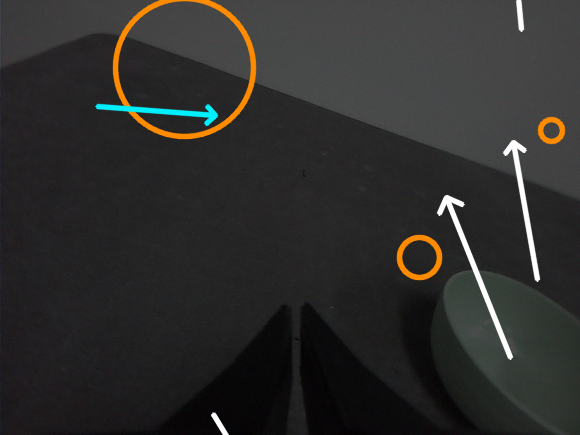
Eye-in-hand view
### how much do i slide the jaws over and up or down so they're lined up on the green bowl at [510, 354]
Right by 0.163 m, down by 0.139 m

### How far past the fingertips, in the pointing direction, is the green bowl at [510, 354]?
0.157 m

